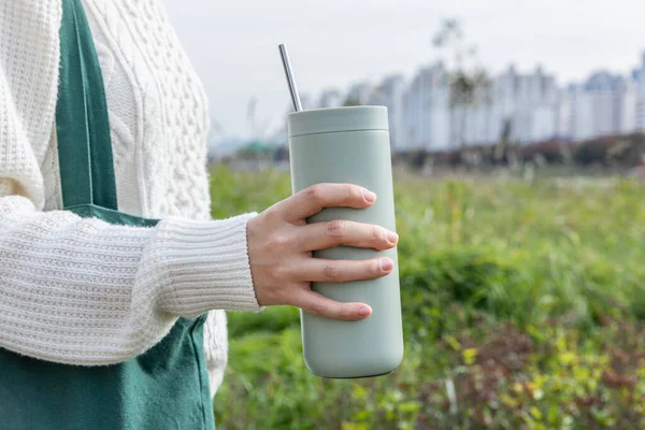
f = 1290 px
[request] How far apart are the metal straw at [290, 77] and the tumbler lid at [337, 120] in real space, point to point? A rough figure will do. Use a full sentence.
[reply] The estimated distance from the tumbler lid at [337, 120] to the metal straw at [290, 77] is 0.10 m.
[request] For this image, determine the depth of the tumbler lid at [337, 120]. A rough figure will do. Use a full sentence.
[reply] From where the picture was taken, the tumbler lid at [337, 120] is about 0.90 m away.
